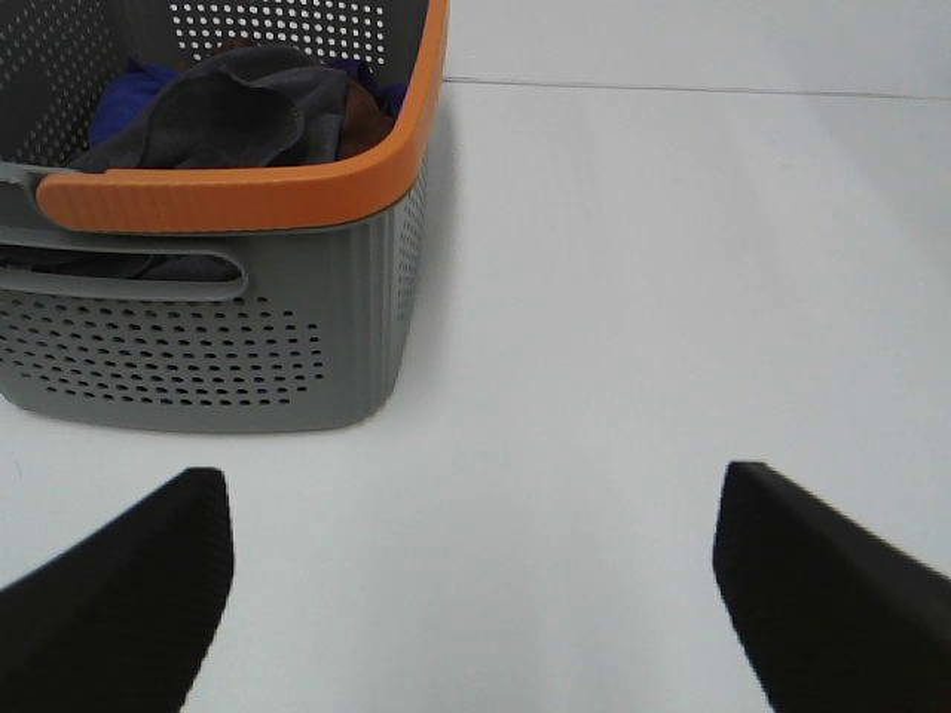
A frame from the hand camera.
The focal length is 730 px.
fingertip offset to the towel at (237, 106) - 139 millimetres left, 37 millimetres up, 372 millimetres forward.
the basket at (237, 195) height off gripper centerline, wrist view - 19 millimetres up.
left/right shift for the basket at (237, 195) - 88 millimetres left.
